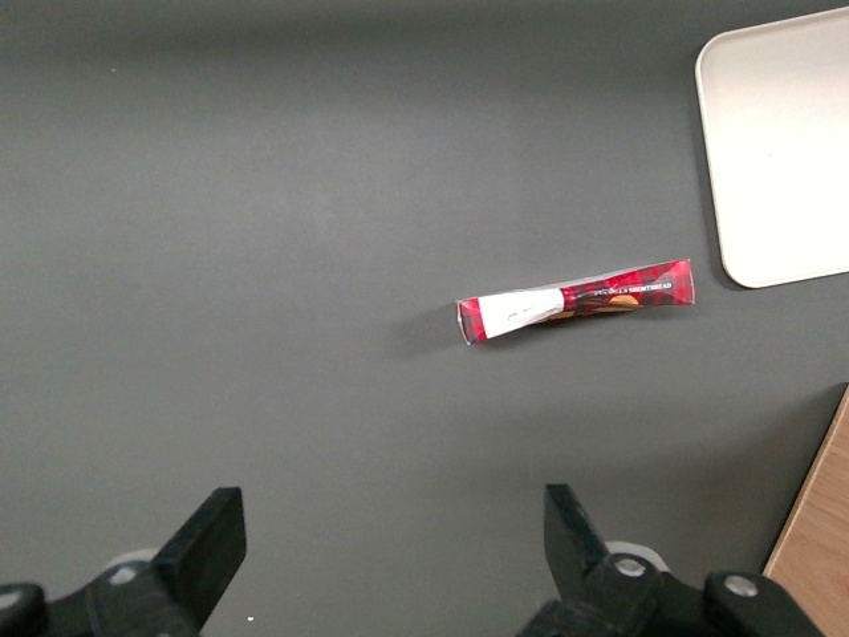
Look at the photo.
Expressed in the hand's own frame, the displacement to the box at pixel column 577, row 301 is one hundred fifty-one millimetres right, twenty-two millimetres up and three hundred fourteen millimetres forward.
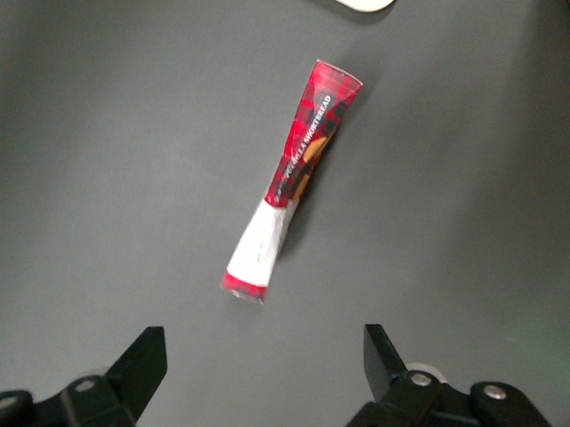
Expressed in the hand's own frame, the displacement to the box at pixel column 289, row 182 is fifteen millimetres right, fifty-nine millimetres up and one hundred forty-six millimetres forward.
